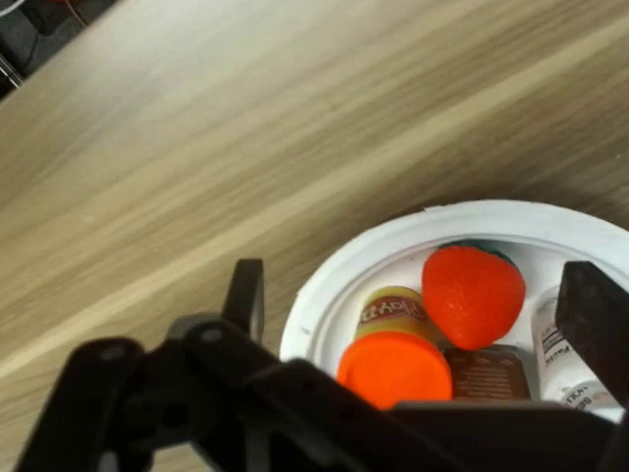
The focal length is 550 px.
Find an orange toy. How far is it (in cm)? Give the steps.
Location: (472, 280)
Opposite edges: (422, 280), (518, 316)
Apparent span = √((518 - 422)² + (316 - 280)²) = 103 px
Real span ≈ 4.4 cm
Distance from the camera = focal length · real span / apparent span = 550 · 4.4 / 103 = 23.5 cm
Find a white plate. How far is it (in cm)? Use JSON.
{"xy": [545, 235], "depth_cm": 24.2}
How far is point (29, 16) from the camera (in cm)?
139.6
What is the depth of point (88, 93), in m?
0.28
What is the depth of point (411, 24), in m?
0.24
